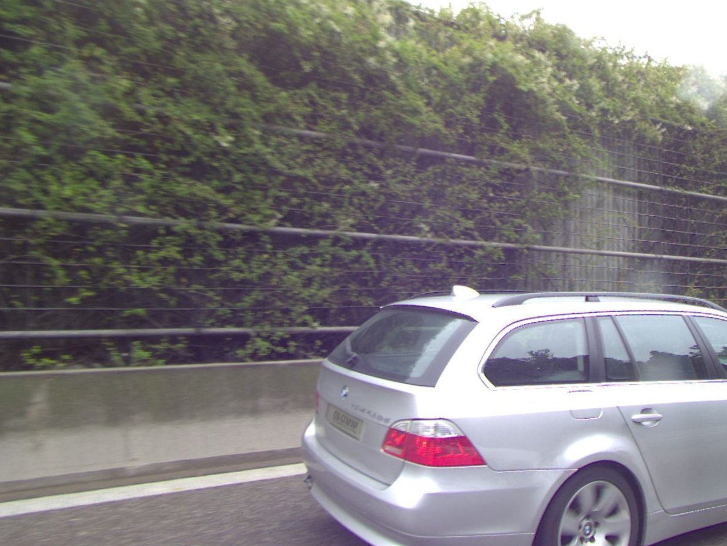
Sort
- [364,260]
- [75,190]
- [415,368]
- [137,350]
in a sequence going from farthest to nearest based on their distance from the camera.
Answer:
[364,260], [75,190], [415,368], [137,350]

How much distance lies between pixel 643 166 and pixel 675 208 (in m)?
0.92

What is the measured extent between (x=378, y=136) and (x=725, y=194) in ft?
20.9

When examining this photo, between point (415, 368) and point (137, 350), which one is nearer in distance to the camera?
point (137, 350)

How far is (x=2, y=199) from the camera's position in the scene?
556cm

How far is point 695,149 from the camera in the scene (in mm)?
8923

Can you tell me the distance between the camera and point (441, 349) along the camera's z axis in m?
2.69

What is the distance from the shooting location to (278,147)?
6.40 meters

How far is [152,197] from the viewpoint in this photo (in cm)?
594

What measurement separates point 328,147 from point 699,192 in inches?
247

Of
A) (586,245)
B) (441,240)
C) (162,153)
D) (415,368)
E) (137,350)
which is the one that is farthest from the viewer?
(586,245)

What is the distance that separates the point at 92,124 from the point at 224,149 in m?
1.18

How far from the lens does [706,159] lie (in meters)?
9.04

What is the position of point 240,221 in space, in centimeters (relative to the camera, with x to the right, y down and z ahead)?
(-119, -48, 614)

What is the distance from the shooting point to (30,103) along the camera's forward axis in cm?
553

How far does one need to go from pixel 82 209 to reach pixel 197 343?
385cm

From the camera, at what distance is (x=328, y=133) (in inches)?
259

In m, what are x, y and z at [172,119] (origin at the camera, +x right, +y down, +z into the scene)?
(-1.75, -1.37, 5.90)

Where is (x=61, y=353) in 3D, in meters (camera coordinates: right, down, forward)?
(-2.63, 0.69, 5.66)

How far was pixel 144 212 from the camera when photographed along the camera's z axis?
5840 mm

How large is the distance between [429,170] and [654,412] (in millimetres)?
4463

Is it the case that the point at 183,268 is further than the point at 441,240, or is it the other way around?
the point at 441,240

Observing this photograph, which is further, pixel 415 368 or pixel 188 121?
pixel 188 121
